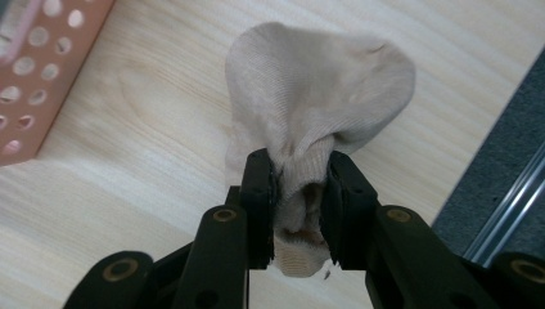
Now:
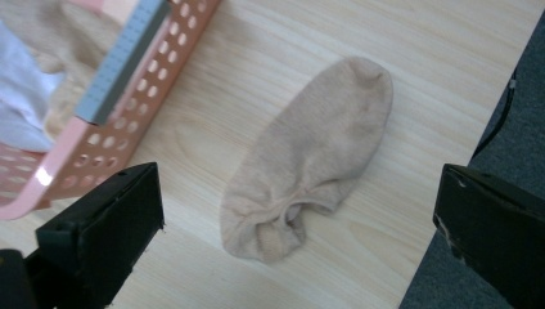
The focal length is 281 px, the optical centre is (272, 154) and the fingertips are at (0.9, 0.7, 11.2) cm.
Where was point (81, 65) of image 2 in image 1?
out of view
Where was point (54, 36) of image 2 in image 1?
out of view
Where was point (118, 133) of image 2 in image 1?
[26, 81]
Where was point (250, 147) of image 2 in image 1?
[222, 105]
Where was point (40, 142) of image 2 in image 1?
out of view
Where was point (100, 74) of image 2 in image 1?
out of view
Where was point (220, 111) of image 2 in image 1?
[181, 53]
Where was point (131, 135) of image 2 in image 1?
[51, 84]
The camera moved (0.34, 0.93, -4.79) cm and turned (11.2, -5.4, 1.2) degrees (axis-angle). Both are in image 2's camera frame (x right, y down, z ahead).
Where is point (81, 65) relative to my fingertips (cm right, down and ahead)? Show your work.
Same point in image 1: out of view, so can't triangulate
Depth by eye ≈ 19.7 cm
Right of the camera ≈ -13.6 cm
Down from the camera ≈ -6.3 cm
From the fingertips = (right, down, depth) - fingertips = (-13.6, -6.3, 19.7) - (0.9, 0.7, 11.2) = (-14.5, -7.0, 8.5) cm
Would closing now pinch that exact spot? no
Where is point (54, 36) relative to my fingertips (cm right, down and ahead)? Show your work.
Same point in image 1: out of view, so can't triangulate
Depth by eye ≈ 19.6 cm
Right of the camera ≈ -15.4 cm
Down from the camera ≈ -8.3 cm
From the fingertips = (right, down, depth) - fingertips = (-15.4, -8.3, 19.6) - (0.9, 0.7, 11.2) = (-16.3, -9.0, 8.4) cm
Would closing now pinch that exact spot? no
